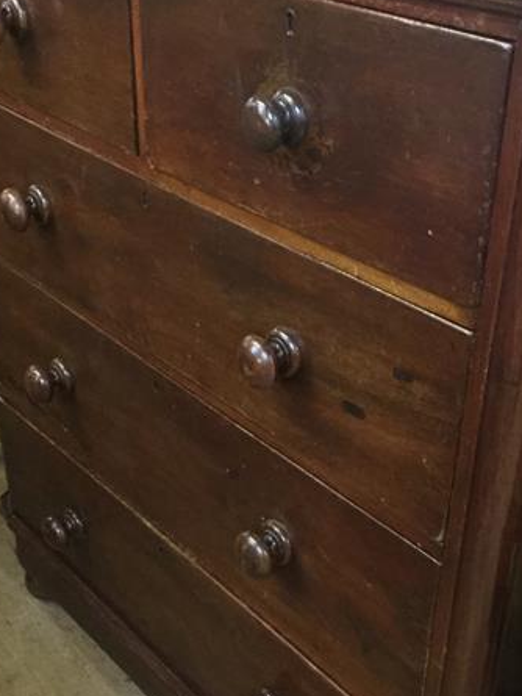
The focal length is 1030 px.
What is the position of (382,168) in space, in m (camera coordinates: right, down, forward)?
(0.08, -0.12, 0.70)

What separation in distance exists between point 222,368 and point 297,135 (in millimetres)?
275

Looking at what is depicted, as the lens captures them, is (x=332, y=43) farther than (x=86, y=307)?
No

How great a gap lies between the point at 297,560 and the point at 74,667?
2.22ft

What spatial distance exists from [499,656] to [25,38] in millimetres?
735

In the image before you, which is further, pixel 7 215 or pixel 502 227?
pixel 7 215

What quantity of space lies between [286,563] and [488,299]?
40 cm

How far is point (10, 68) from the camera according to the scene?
110 centimetres

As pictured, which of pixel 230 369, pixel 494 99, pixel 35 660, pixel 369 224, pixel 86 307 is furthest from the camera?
pixel 35 660

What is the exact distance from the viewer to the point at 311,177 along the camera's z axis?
765 mm

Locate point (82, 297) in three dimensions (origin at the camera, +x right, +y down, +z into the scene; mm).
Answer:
(-195, -54, 1138)

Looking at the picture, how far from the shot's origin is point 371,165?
0.71 meters

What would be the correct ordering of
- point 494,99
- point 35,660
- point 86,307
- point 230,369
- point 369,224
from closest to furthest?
point 494,99
point 369,224
point 230,369
point 86,307
point 35,660

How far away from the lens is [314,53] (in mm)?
720

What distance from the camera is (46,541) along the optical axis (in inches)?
58.9

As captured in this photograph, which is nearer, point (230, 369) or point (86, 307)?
point (230, 369)

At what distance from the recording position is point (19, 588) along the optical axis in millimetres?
1640

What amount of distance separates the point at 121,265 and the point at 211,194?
0.64ft

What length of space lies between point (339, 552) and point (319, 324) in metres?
0.22

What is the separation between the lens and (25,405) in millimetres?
1392

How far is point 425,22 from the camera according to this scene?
2.11 ft

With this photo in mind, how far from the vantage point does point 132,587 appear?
1295 millimetres

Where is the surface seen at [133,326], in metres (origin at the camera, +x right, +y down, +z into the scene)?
(-0.13, -0.02, 1.06)
